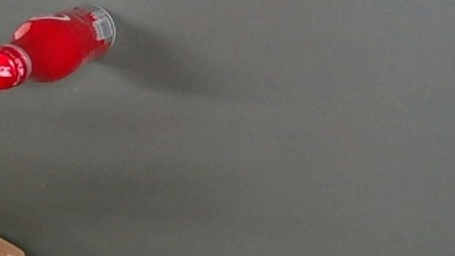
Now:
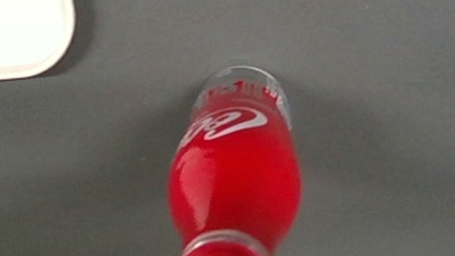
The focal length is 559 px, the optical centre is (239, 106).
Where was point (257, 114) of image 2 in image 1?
[65, 17]
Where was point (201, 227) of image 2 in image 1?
[7, 48]
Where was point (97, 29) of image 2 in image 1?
out of view
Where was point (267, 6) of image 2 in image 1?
out of view
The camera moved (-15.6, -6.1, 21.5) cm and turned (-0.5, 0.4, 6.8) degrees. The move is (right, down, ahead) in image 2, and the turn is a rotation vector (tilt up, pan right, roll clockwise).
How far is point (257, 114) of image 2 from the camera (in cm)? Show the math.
Match in image 1: (65, 17)
Lens distortion: small
Without the rotation = (65, 17) rotated by (0.5, -0.4, -6.8) degrees = (51, 33)
Shift in x = 51 - 257 = -206 px
Pixels from centre = 51 - 239 = -188 px
Depth = (focal length × move right - pixels from centre × move ahead) / shift = (559 × (-15.6) - (-188) × 21.5) / (-206) = (-8720.4 - (-4042)) / (-206) = -4678.4 / (-206) = 22.7 cm
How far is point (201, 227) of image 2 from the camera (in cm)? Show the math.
Match in image 1: (7, 48)
Lens distortion: small
Without the rotation = (7, 48) rotated by (0.5, -0.4, -6.8) degrees = (-3, 71)
Shift in x = -3 - 201 = -204 px
Pixels from centre = -3 - 239 = -242 px
Depth = (focal length × move right - pixels from centre × move ahead) / shift = (559 × (-15.6) - (-242) × 21.5) / (-204) = (-8720.4 - (-5203)) / (-204) = -3517.4 / (-204) = 17.2 cm
